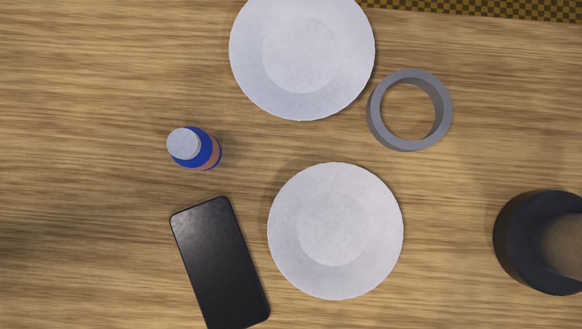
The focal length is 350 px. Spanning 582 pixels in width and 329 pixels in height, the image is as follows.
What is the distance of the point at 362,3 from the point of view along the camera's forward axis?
4.167 feet

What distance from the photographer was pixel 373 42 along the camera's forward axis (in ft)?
1.37

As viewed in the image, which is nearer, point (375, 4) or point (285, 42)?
point (285, 42)

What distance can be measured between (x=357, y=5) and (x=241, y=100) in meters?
0.18

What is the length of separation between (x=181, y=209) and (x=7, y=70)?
0.906 feet

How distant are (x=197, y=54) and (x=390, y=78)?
23.8 cm

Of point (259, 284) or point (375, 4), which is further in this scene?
point (375, 4)

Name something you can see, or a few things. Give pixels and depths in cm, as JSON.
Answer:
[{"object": "bottle", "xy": [193, 148], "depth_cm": 33.6}, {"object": "phone", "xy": [219, 265], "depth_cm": 41.0}, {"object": "plate", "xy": [301, 55], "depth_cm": 43.3}]

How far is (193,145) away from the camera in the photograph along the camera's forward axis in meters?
0.34

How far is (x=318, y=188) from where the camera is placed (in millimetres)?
418

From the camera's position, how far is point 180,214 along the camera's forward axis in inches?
16.27

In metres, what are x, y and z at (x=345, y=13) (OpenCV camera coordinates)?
(0.066, -0.184, 0.426)

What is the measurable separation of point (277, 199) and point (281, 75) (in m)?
0.15

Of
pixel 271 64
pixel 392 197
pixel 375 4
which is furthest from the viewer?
pixel 375 4

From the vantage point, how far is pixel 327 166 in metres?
0.41

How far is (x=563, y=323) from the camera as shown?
0.42 metres

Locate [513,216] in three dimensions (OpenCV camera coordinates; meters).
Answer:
(0.251, 0.059, 0.395)

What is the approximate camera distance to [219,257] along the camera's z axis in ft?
1.35
